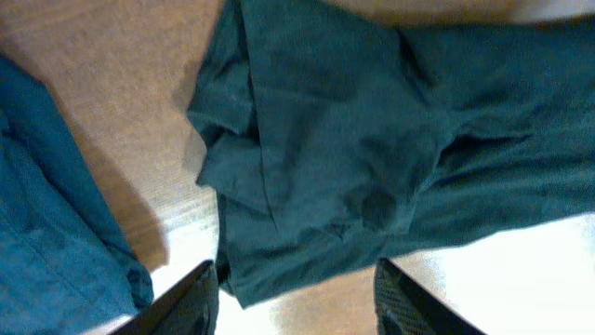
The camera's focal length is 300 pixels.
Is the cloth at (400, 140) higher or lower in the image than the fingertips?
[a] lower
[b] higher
[b] higher

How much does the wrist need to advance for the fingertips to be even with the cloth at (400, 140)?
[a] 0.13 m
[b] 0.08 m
[a] 0.13 m

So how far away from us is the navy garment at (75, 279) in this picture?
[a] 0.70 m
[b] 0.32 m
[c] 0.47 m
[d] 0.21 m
[d] 0.21 m

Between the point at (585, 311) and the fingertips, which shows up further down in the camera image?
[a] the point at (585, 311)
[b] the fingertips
[a] the point at (585, 311)

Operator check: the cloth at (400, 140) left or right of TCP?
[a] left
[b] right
[b] right

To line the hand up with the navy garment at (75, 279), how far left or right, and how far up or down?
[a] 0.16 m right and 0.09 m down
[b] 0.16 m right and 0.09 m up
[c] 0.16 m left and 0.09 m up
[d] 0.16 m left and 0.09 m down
[d] 0.16 m left and 0.09 m down

